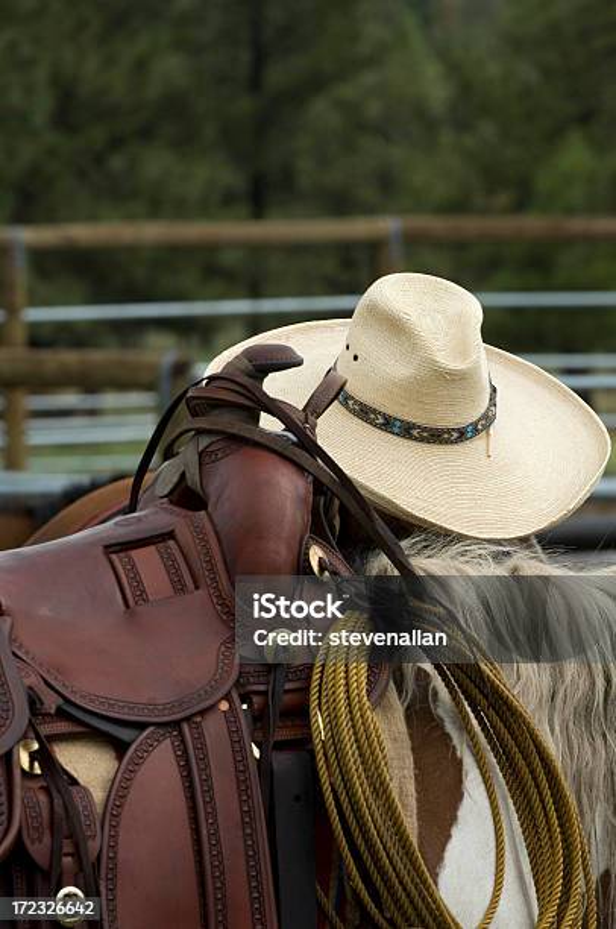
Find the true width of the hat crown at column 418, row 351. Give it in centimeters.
Just about 16.7 cm.
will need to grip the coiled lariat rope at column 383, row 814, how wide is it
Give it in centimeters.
Maybe 30.3 cm.
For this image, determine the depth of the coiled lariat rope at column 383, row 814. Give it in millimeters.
Looks like 1787 mm.
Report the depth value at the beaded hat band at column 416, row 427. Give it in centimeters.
209.3 cm from the camera.
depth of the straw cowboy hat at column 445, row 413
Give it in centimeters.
I'd say 209.6 cm.
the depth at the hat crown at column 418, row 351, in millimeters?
Somewhere near 2106 mm.
